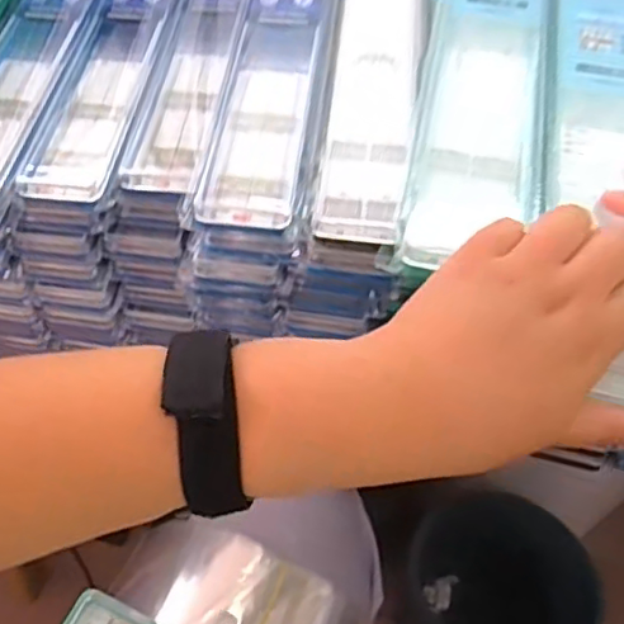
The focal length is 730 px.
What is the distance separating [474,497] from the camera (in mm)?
1008

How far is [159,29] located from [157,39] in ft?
0.036

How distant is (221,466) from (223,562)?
0.293 meters

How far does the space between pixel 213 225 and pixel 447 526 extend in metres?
0.728

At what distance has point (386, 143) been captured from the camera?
18.02 inches

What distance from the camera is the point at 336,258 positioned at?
41.3cm

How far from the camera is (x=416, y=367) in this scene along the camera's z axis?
27.2cm

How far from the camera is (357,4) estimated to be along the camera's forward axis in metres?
0.570

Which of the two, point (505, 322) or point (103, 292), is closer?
point (505, 322)

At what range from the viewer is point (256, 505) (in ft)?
1.737

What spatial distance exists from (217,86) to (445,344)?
0.288m

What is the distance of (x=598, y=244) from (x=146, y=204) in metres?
0.268

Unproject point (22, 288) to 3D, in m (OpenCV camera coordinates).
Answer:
(-0.200, -0.016, 0.474)

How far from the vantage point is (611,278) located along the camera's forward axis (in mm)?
305

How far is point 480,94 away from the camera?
1.475 feet

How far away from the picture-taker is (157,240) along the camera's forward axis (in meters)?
0.475

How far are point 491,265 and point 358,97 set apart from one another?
8.85 inches

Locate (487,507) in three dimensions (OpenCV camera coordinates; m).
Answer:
(0.224, 0.262, 1.004)

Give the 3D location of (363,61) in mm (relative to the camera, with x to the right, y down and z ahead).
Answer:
(31, -171, 519)
